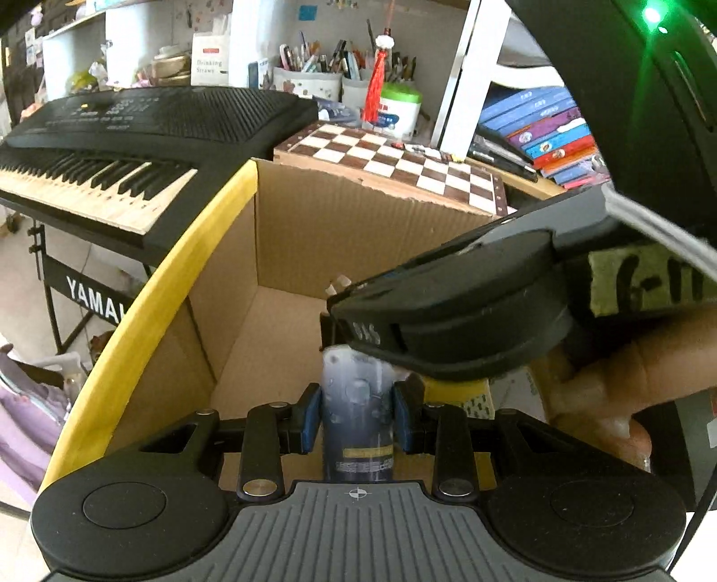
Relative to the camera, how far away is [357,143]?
15.86 inches

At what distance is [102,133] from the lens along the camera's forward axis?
1.245 feet

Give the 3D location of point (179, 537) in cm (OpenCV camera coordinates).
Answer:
(-3.2, 4.0, 4.2)

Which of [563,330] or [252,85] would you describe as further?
[252,85]

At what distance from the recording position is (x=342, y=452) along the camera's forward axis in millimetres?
114

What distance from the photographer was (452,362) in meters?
0.07

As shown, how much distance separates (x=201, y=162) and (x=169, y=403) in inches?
13.12

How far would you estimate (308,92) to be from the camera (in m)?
0.54

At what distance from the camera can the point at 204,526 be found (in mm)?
46

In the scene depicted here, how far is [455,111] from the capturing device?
15.45 inches

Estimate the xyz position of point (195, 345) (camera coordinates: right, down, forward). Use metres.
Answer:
(-0.090, 0.020, 0.167)

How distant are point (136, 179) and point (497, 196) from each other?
460mm

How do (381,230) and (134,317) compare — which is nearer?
(134,317)

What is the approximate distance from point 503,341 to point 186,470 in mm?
74

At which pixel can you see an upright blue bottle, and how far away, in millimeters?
[356, 403], 118 millimeters

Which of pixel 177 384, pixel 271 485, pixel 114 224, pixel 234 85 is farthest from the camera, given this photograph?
pixel 234 85

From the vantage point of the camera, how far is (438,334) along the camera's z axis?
70 mm

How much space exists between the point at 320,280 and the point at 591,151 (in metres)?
0.52
